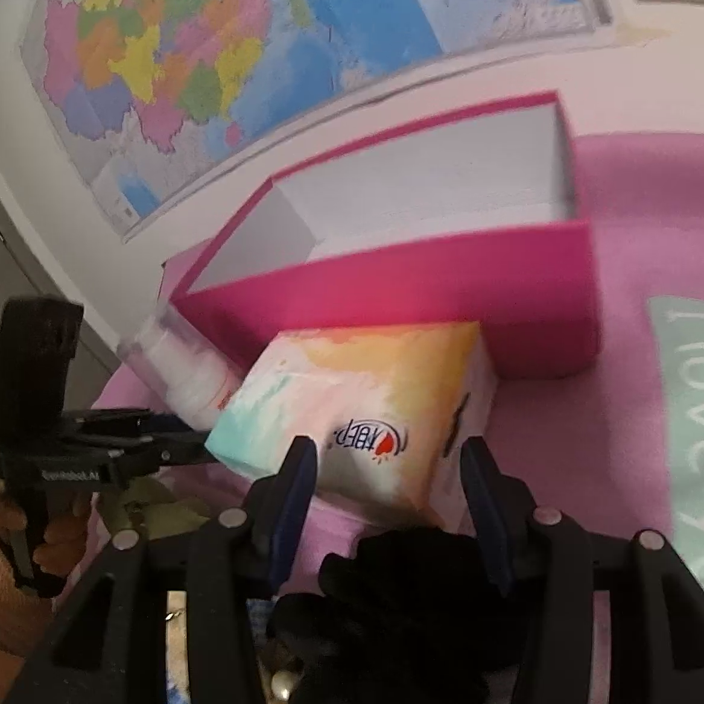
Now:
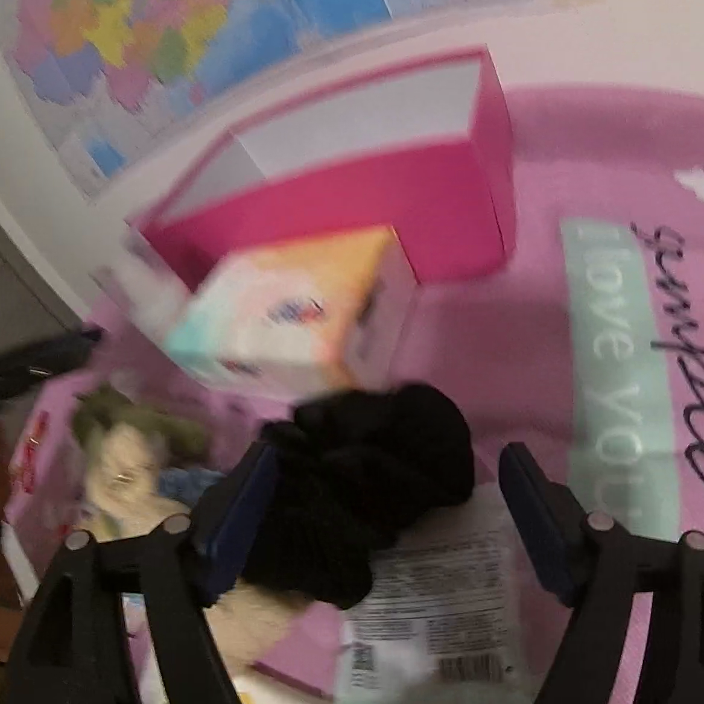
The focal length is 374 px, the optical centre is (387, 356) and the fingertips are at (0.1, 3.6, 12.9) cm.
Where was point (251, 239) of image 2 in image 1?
[302, 318]
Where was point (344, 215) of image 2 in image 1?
[417, 304]
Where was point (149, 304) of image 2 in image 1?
[184, 385]
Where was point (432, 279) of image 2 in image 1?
[514, 374]
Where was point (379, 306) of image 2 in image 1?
[463, 424]
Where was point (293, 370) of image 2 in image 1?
[363, 504]
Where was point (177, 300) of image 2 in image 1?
[216, 382]
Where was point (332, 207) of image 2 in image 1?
[403, 293]
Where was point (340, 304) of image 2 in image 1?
[422, 434]
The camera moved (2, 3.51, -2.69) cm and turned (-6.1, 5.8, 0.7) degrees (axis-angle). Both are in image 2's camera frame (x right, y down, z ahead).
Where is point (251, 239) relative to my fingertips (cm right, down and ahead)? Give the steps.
In image 1: (302, 318)
Lens distortion: too large to triangulate
Depth by eye ≈ 22.4 cm
Right of the camera ≈ -8.9 cm
Down from the camera ≈ -7.7 cm
From the fingertips = (right, down, depth) − fingertips = (-8.9, -7.7, 22.4) − (0.1, 3.6, 12.9) = (-9.0, -11.3, 9.5) cm
Between the fingers? no
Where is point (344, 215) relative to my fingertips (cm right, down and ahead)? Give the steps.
In image 1: (417, 304)
Lens distortion: too large to triangulate
Depth by eye ≈ 19.0 cm
Right of the camera ≈ -2.3 cm
Down from the camera ≈ -7.6 cm
From the fingertips = (right, down, depth) − fingertips = (-2.3, -7.6, 19.0) − (0.1, 3.6, 12.9) = (-2.4, -11.2, 6.1) cm
Between the fingers? no
